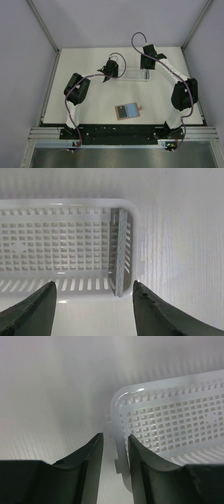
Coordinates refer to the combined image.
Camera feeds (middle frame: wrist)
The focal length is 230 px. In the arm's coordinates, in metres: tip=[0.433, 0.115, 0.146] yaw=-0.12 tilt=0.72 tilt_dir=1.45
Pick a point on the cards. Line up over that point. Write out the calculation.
Cards: pixel (118, 251)
Going straight down, the gripper lands at: (95, 257)
Error right in the picture ≈ 0.028 m
Error up in the picture ≈ 0.007 m
Picture right, in the arm's axes = (cos(yaw), sin(yaw)) = (cos(-0.12), sin(-0.12)) = (0.993, -0.120)
Picture up, in the arm's axes = (-sin(yaw), cos(yaw)) = (0.120, 0.993)
Move = error right * picture right + error up * picture up = 0.028 * (0.993, -0.120) + 0.007 * (0.120, 0.993) = (0.029, 0.004) m
Goal = tip + move = (0.433, 0.115) + (0.029, 0.004) = (0.462, 0.119) m
Distance to move = sqrt(0.029^2 + 0.004^2) = 0.029 m
Lined up already (within 0.02 m)? 0.029 >= 0.02, so no
